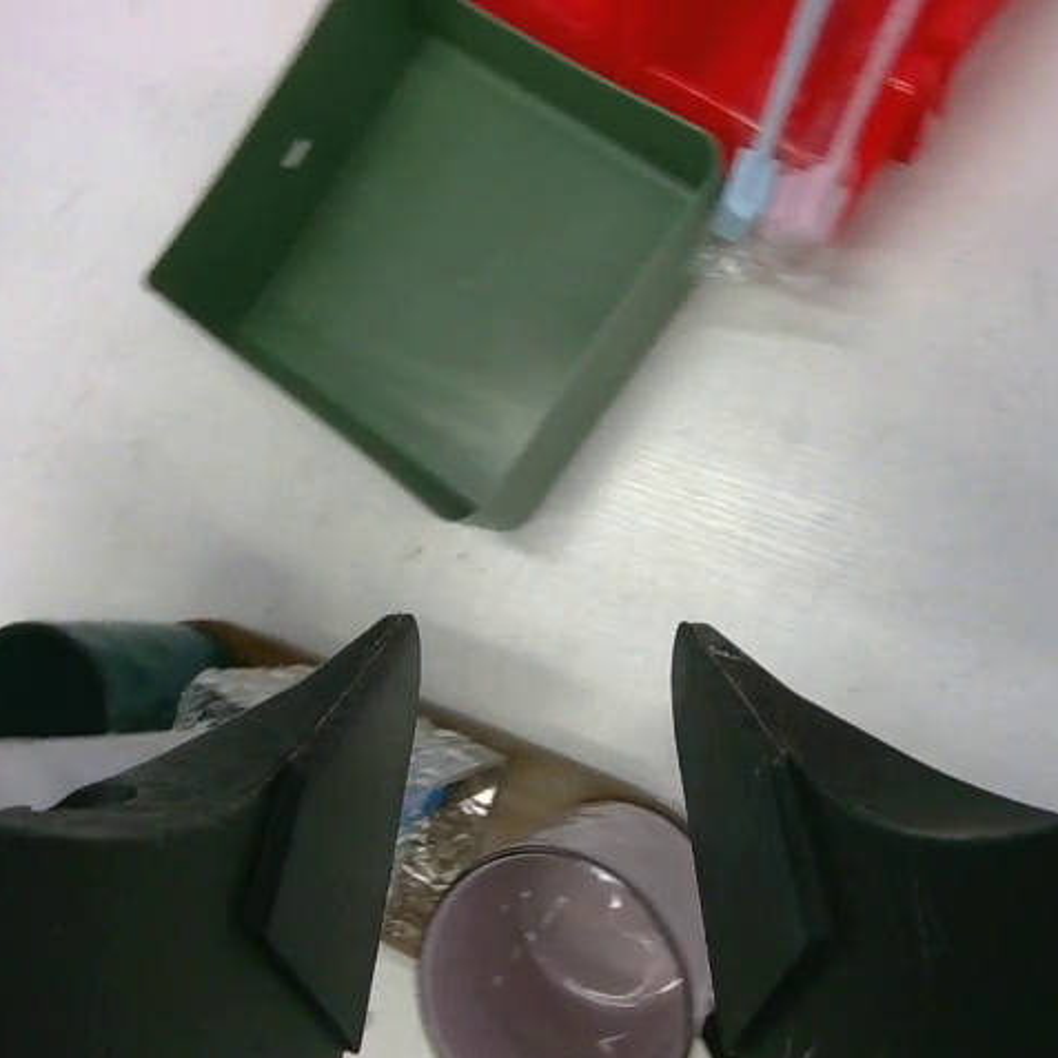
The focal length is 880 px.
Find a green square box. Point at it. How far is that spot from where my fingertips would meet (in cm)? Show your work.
Where the fingertips would meet: at (541, 639), depth ≈ 14.9 cm
Green square box: at (453, 267), depth ≈ 42.2 cm
Forward = object depth - fingertip depth = 42.2 - 14.9 = 27.3 cm
Right of the fingertips ≈ -4.8 cm
Down from the fingertips ≈ -14.6 cm
Total distance = sqrt(forward^2 + right^2 + down^2) = sqrt(27.3^2 + (-4.8)^2 + (-14.6)^2) = 31.3 cm
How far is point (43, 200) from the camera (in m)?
0.506
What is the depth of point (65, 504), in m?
0.480
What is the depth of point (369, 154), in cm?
44.1
